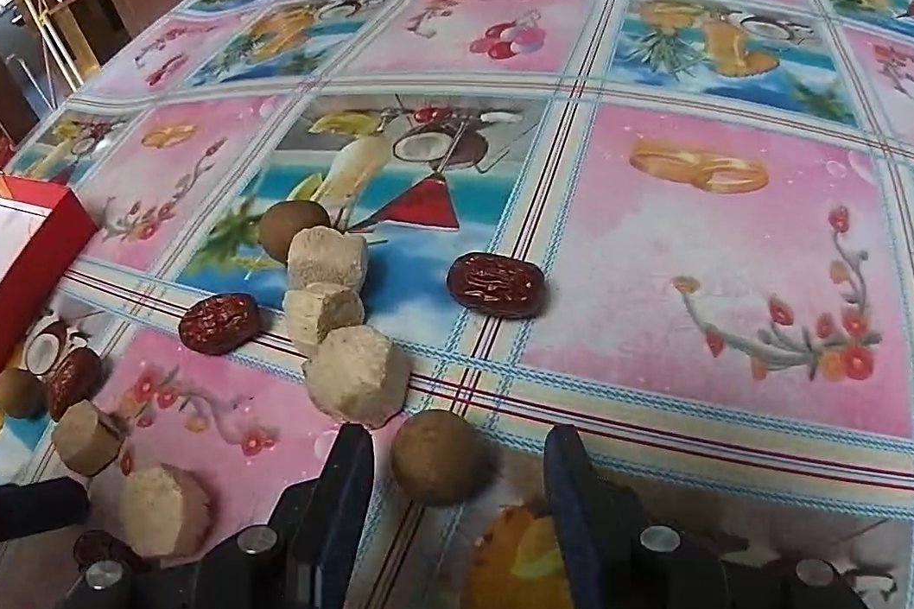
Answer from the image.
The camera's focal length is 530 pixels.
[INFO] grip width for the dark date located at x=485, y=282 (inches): 0.7
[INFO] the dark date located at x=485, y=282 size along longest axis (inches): 1.1
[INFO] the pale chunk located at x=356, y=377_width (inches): 1.1
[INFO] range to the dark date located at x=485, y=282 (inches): 5.9
